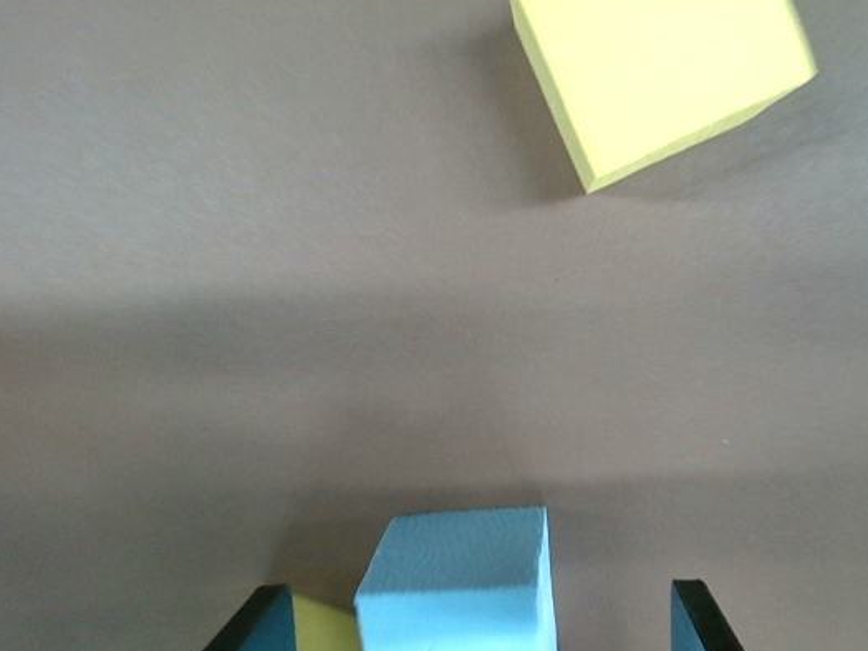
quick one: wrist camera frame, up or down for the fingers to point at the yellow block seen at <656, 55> up
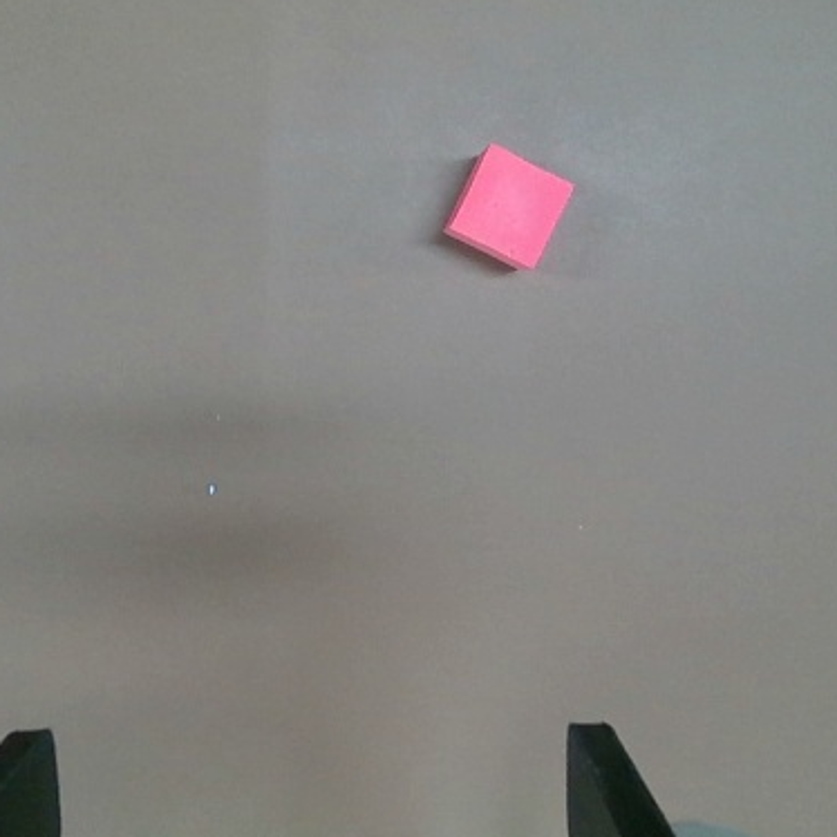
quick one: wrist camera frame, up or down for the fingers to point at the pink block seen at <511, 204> up
